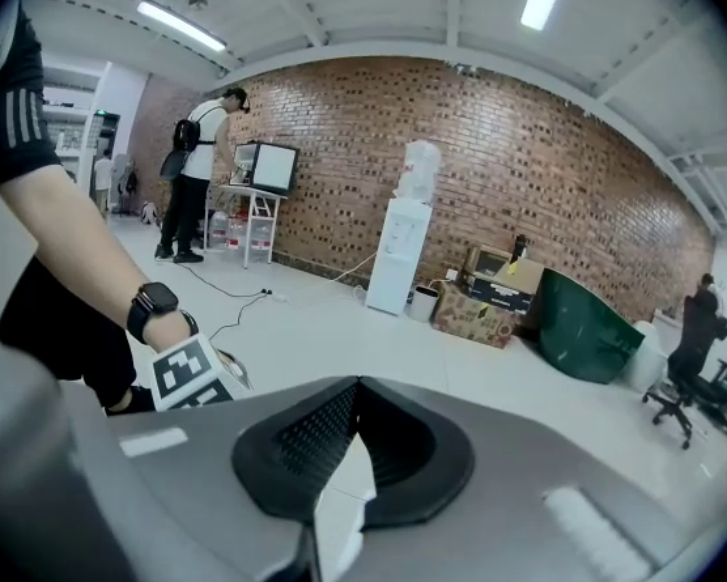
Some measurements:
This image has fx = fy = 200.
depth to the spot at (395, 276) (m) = 1.42
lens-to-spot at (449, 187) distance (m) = 1.50
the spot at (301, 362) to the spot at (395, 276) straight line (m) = 0.89
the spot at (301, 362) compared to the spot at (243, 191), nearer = spot at (301, 362)
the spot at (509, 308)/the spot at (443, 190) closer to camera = spot at (509, 308)
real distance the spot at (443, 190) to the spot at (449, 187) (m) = 0.05
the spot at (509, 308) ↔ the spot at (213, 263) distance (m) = 2.57
